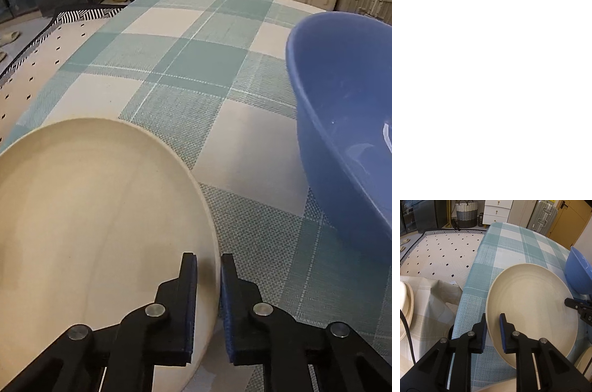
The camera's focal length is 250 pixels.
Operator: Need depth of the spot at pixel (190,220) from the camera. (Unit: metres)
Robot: 0.144 meters
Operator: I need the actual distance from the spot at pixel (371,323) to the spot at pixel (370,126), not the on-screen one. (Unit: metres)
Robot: 0.159 meters
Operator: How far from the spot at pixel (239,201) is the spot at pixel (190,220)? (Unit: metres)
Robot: 0.039 meters
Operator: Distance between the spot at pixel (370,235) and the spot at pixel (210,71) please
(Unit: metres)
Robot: 0.211 meters
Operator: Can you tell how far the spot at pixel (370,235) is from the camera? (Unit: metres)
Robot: 0.078 meters
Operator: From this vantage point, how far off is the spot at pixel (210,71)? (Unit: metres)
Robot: 0.229 meters
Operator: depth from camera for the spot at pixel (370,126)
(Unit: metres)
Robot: 0.173 meters
